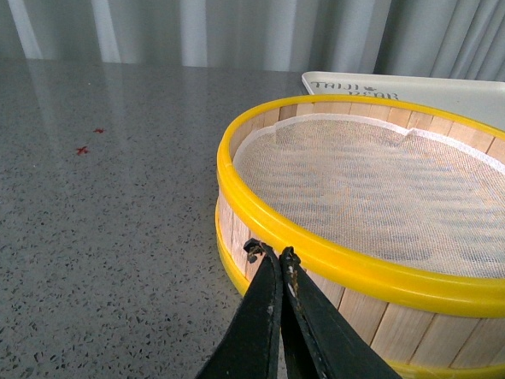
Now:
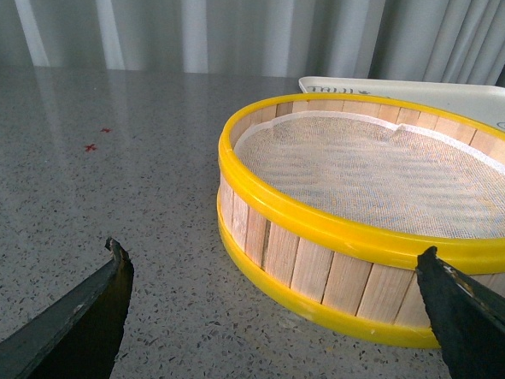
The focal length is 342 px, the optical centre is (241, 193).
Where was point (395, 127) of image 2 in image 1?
[405, 131]
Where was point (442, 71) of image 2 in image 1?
[451, 66]
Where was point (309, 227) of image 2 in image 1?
[318, 259]
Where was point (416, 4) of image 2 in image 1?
out of view
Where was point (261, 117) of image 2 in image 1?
[263, 121]
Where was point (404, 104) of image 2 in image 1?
[416, 108]
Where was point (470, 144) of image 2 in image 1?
[487, 152]
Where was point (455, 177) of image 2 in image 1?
[470, 188]
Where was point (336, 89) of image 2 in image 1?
[340, 85]
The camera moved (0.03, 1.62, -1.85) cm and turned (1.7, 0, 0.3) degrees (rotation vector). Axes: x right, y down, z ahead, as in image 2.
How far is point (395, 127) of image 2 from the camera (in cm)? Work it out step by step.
Match in image 1: (405, 131)
Lens distortion: small
Corrected for the turn = (405, 131) rotated by (-1.7, 0, -0.3) degrees = (404, 141)
Shift in y = 141 - 127 = 14 px
Pixels from centre = 141 - 193 = -52 px
Depth = (focal length * move down - pixels from centre * move ahead) / shift = (342 * 1.62 - (-52) * (-1.85)) / 14 = (554.04 - 96.2) / 14 = 457.84 / 14 = 32.7 cm
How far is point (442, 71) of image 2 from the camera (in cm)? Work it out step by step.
Match in image 1: (451, 66)
Lens distortion: small
Corrected for the turn = (451, 66) rotated by (-1.7, 0, -0.3) degrees = (448, 76)
Shift in x = 448 - 442 = 6 px, too small to triangulate
Depth: about 66.0 cm
